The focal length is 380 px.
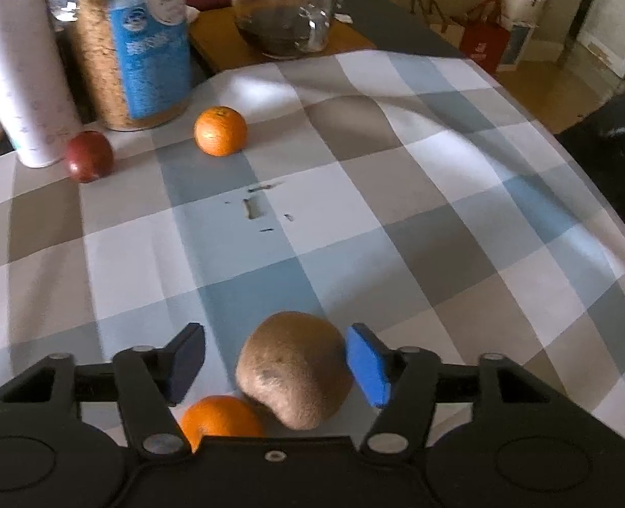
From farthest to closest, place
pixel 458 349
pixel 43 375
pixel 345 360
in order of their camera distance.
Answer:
pixel 458 349 > pixel 345 360 > pixel 43 375

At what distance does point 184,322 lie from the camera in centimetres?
20.5

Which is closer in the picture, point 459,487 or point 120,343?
point 459,487

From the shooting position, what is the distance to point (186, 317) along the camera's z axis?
206 millimetres

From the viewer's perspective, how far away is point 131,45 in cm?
21.2

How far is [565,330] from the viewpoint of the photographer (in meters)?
0.23

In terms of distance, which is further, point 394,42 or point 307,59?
point 394,42

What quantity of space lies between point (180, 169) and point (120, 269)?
9.0 cm

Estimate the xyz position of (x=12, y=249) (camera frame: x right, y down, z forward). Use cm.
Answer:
(-21.1, -0.2, 20.9)

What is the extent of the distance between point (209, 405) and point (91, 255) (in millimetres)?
133

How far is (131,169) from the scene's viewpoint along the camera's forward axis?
0.26 m

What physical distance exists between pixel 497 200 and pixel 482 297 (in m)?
0.10

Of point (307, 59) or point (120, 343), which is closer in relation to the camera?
point (120, 343)

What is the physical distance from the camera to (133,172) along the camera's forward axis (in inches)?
10.12

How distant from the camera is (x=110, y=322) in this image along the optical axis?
0.646ft

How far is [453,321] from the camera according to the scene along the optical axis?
0.741 feet

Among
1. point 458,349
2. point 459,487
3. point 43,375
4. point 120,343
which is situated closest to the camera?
point 459,487

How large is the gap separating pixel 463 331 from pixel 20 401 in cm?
22.7

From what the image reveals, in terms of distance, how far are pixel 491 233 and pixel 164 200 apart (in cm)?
24.0

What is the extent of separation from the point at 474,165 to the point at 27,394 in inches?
12.95

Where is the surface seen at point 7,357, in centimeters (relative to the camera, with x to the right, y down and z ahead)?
(-18.3, 6.6, 17.1)

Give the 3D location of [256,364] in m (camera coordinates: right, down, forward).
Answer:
(-0.023, 0.048, 0.158)

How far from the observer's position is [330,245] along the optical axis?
24.5 cm
